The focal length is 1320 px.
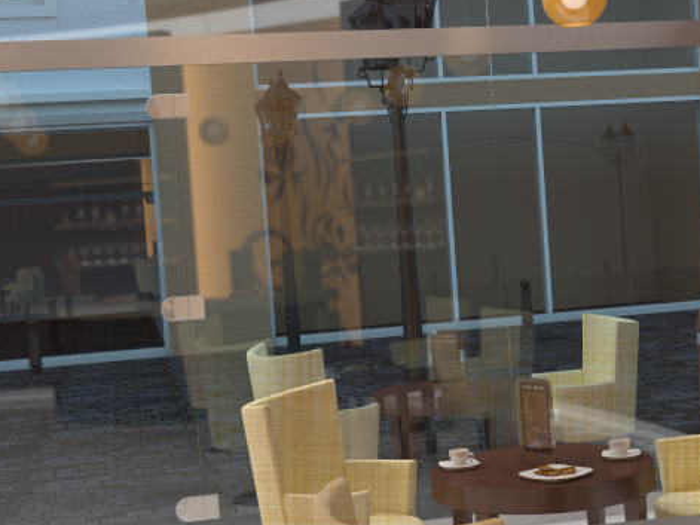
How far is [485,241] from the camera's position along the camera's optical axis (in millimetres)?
6877

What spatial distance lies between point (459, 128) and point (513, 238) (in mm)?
643

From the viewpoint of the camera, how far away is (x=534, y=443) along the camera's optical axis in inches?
203

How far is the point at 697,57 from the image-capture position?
706 cm

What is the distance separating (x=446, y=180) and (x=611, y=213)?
0.93 meters

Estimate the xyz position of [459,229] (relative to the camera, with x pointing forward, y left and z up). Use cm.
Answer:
(685, -58, 17)

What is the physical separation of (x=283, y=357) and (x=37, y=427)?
123 centimetres

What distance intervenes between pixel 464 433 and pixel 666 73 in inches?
87.6

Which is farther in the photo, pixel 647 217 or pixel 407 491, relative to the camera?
pixel 647 217

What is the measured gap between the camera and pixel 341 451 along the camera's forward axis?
5.54m

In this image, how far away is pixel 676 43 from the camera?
703 centimetres

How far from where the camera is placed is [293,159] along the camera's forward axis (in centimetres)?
670

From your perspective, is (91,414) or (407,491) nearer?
(407,491)

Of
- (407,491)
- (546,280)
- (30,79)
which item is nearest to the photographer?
(407,491)

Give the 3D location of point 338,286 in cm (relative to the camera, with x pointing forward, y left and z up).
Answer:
(674, 6, -12)

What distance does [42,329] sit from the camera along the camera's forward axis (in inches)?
256

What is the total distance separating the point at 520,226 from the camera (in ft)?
22.7

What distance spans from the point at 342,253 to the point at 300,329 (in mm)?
439

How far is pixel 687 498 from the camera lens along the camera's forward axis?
5.26 m

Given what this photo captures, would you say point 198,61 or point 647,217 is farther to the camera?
point 647,217

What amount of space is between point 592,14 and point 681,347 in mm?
2117

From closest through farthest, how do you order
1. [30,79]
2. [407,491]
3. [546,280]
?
[407,491]
[30,79]
[546,280]

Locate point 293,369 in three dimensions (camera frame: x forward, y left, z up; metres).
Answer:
(6.71, 0.28, -0.54)
